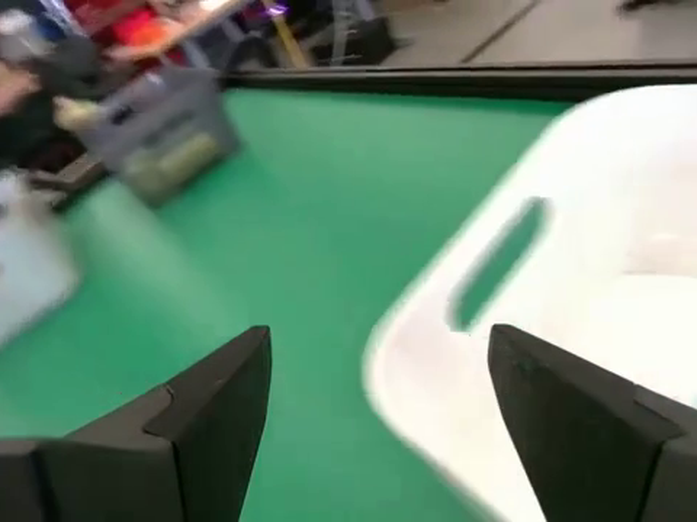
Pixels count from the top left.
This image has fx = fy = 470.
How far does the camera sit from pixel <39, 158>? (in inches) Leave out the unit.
105.5

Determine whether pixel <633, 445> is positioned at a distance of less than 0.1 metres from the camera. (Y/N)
Y

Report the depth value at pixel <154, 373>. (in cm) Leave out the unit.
27.9

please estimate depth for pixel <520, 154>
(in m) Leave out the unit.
0.294

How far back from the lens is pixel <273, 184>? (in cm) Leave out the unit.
40.0

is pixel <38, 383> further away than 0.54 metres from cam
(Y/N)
N

